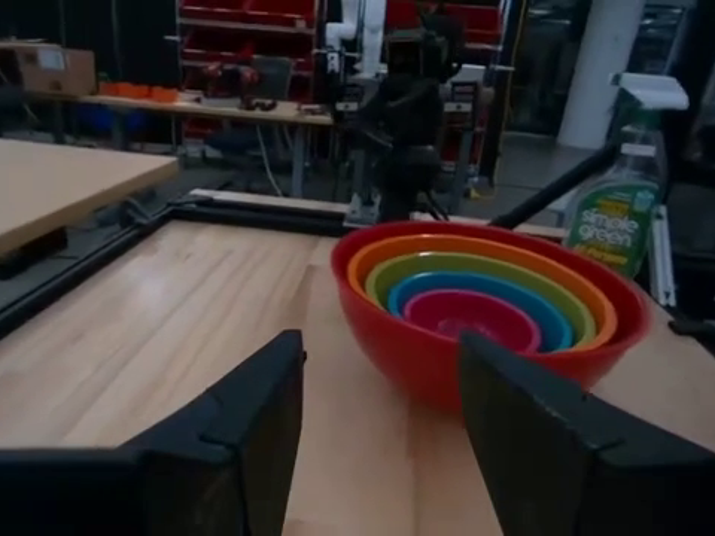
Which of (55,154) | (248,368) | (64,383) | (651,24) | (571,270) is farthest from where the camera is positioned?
(651,24)

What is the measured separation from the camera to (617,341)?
0.357 metres

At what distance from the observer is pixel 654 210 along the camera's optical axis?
2.094 ft

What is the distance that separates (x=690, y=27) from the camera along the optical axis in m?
0.598

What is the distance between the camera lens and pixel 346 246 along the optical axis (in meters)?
0.452

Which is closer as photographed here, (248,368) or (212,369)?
(248,368)

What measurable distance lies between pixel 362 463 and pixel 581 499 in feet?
1.019

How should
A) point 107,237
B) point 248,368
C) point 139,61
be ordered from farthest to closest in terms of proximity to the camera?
point 139,61, point 107,237, point 248,368

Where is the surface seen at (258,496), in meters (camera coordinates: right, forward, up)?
(-0.014, 0.066, -0.032)

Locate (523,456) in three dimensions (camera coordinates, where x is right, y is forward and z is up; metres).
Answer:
(0.026, 0.076, -0.030)

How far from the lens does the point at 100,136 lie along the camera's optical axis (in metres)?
3.569

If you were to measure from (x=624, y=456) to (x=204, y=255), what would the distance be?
2.162 feet

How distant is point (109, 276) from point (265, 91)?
3024mm

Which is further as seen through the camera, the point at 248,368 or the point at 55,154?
the point at 55,154

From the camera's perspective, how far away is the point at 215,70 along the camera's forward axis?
10.526 ft

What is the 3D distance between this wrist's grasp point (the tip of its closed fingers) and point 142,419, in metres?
0.333

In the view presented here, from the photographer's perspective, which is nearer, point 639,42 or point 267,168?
point 267,168

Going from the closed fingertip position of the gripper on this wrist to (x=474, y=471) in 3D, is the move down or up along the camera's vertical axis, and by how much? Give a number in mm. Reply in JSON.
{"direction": "down", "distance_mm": 129}

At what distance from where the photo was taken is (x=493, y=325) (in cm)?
44.2

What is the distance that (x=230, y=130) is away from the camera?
148.36 inches

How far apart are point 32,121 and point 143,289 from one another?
3869mm

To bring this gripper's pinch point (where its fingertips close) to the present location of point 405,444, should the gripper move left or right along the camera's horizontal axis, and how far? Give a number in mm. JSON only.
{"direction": "right", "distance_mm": 30}

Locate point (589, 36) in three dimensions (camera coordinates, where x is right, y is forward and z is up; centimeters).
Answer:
(221.2, 464.7, 221.6)

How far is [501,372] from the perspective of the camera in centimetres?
8.4

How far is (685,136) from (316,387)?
57.0 centimetres

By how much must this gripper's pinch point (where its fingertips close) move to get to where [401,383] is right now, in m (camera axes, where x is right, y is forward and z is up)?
(0.026, 0.262, -0.069)

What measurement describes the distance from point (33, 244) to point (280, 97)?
9.560 feet
